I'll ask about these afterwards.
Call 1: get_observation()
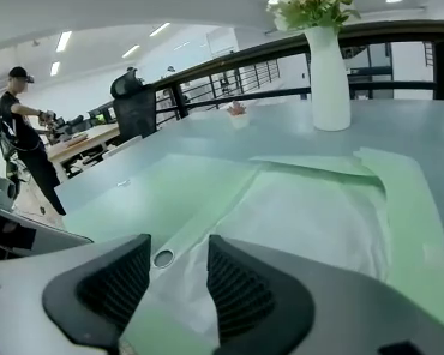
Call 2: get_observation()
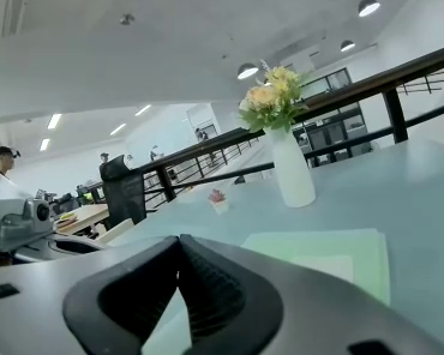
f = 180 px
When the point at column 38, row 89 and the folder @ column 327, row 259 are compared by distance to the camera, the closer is the folder @ column 327, row 259.
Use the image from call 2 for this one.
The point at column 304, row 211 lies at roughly 47.6 centimeters from the camera.
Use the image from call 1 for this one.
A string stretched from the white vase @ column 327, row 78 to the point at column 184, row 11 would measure 367.2 centimeters.
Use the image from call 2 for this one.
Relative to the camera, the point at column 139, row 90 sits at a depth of 287.1 centimeters.
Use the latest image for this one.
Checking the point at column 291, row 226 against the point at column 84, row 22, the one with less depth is the point at column 291, row 226.
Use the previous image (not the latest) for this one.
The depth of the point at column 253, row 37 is 471.7 centimeters.
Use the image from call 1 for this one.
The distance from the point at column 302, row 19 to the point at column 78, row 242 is 52.8 centimeters.
